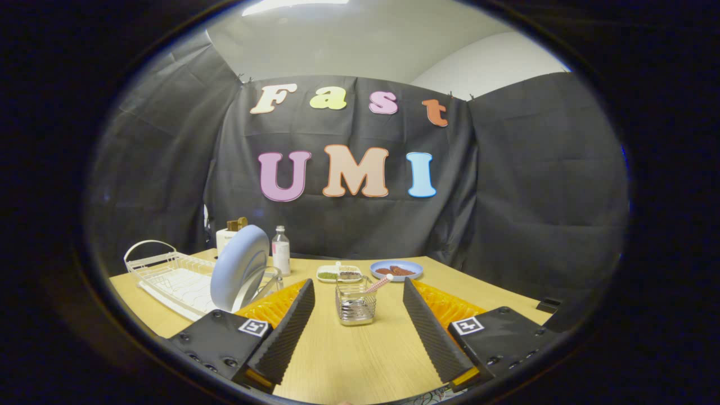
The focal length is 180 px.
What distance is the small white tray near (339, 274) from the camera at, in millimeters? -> ~627 mm
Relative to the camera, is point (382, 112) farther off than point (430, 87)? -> Nope
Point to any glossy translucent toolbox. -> Not in this picture
